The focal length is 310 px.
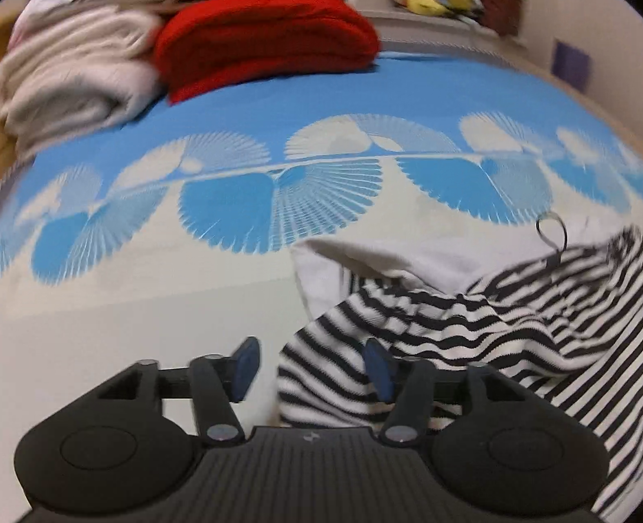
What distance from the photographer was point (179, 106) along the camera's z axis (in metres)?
0.603

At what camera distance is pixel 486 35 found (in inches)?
38.71

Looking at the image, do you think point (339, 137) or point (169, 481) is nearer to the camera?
point (169, 481)

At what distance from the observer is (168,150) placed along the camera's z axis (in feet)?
1.515

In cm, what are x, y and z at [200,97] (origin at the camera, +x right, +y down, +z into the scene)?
(-29.5, -40.8, 62.7)

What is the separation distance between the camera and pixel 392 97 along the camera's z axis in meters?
0.575

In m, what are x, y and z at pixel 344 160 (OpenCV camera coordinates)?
(0.032, -0.141, 0.409)

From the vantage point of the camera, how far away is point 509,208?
1.123 feet

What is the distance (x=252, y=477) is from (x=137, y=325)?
0.264 meters

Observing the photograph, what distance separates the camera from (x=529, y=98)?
2.136ft

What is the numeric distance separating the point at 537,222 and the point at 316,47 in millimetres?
632

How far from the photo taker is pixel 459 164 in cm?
40.4

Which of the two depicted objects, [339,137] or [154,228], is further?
[339,137]

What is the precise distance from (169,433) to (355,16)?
0.839m

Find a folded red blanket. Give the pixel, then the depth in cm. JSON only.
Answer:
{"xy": [260, 43], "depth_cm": 57.3}

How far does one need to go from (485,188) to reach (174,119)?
612 mm

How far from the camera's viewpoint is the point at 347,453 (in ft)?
0.174

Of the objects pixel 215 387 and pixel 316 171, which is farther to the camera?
pixel 316 171
